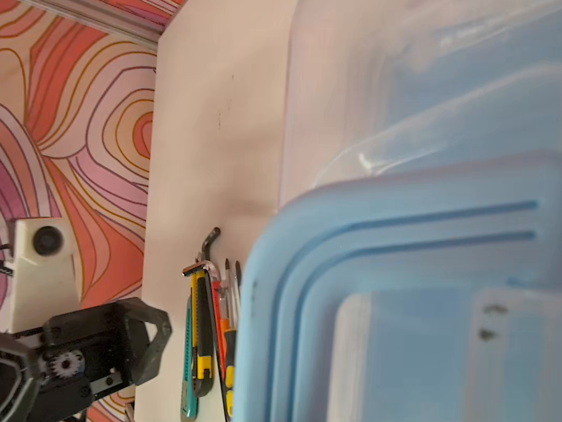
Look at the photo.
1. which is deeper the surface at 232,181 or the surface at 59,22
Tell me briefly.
Farther: the surface at 59,22
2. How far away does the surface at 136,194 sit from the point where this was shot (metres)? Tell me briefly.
0.752 m or so.
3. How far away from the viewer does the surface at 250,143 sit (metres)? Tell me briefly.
0.382 m from the camera.
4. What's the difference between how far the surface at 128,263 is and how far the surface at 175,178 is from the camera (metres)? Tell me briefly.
0.159 m more distance.
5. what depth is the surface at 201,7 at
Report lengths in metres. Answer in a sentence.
The depth is 0.548 m.
